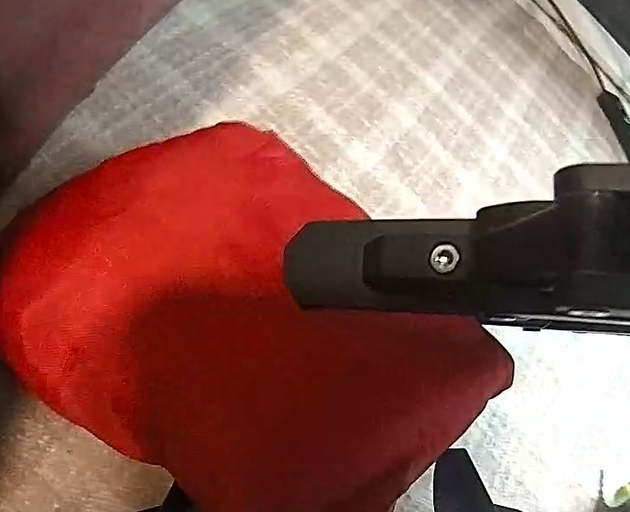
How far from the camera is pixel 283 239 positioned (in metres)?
0.127

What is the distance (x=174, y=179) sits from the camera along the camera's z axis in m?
0.124

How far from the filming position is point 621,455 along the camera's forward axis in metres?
0.215

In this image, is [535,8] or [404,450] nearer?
[404,450]

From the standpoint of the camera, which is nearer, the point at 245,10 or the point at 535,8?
the point at 245,10

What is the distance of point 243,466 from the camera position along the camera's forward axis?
0.100m

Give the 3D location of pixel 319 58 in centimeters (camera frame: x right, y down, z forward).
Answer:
(0.2, -9.0, 23.7)

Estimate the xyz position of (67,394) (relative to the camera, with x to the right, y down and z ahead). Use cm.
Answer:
(-5.1, 2.7, 10.0)

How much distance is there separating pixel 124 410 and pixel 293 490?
0.037m

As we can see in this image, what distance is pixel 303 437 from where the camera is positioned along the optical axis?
10.4 centimetres

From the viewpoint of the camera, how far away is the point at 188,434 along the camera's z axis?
0.333ft

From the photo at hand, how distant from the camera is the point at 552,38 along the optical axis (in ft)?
1.284

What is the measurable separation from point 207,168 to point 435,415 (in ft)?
0.260

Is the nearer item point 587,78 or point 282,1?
point 282,1

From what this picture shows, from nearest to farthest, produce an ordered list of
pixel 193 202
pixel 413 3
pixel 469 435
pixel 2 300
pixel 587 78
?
pixel 2 300 < pixel 193 202 < pixel 469 435 < pixel 413 3 < pixel 587 78

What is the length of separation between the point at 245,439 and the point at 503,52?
0.318 m

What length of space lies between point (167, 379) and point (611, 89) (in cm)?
43.8

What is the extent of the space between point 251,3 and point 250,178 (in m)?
0.142

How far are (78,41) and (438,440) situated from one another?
0.467ft

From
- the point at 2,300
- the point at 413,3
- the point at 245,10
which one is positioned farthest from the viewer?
the point at 413,3

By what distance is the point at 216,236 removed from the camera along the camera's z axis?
0.388 ft

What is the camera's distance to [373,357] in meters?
0.113

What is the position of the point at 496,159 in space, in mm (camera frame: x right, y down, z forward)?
(91, -51, 264)
